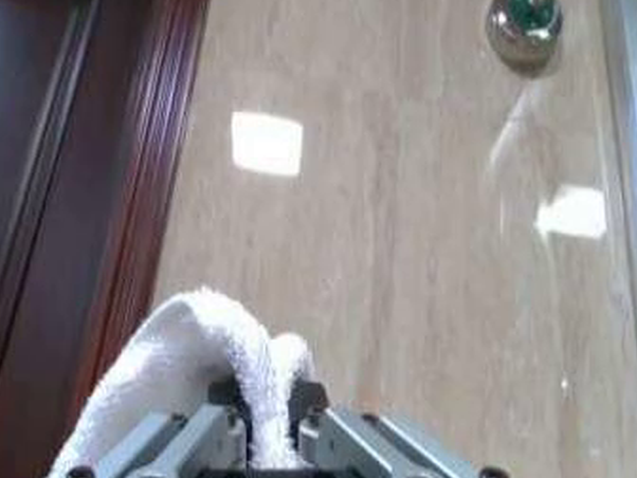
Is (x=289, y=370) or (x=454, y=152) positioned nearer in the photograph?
(x=289, y=370)

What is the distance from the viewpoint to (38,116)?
2.583ft

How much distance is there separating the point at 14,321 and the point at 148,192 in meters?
0.213

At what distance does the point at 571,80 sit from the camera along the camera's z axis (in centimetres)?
78.2

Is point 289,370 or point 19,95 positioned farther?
point 19,95

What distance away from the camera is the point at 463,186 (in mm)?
711

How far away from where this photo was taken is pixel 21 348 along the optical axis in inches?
26.85

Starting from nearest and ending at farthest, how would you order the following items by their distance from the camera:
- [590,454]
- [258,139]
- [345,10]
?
1. [590,454]
2. [258,139]
3. [345,10]

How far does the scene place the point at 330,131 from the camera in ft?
2.344

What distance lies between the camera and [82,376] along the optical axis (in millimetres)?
580

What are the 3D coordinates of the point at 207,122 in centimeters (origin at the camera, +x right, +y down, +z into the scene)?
(-12.9, -10.2, 69.9)

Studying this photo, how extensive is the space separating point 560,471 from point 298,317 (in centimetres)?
26.5

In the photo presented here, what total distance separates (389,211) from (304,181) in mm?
96

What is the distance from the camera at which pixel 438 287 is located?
666 mm

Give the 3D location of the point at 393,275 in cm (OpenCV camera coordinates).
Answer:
(7.5, 2.8, 66.3)

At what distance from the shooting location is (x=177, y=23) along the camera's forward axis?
728 mm

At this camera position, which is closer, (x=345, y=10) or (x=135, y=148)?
(x=135, y=148)

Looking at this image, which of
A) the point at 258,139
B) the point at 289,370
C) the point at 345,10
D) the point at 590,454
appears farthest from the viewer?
the point at 345,10

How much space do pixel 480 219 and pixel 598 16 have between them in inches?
11.52

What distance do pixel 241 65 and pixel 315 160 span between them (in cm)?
13.0

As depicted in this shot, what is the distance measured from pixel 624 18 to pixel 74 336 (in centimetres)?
71.6

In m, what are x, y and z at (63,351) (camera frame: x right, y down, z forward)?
(-0.296, 0.098, 0.686)

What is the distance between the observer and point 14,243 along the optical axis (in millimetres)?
724
